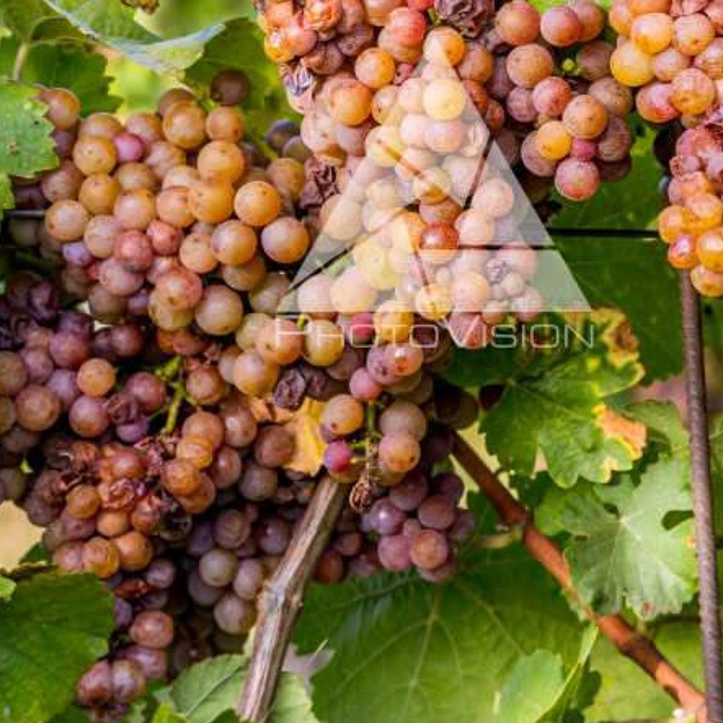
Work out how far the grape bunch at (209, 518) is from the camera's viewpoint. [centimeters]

approx. 58.2 cm

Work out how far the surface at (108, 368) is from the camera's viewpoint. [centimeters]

approx. 56.2 cm

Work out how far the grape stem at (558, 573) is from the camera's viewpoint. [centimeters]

approx. 59.7 cm

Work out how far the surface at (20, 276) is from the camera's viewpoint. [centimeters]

approx. 58.9 cm

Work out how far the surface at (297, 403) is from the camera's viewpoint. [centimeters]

approx. 54.6 cm

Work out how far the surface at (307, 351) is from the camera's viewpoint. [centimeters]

approx. 54.2 cm

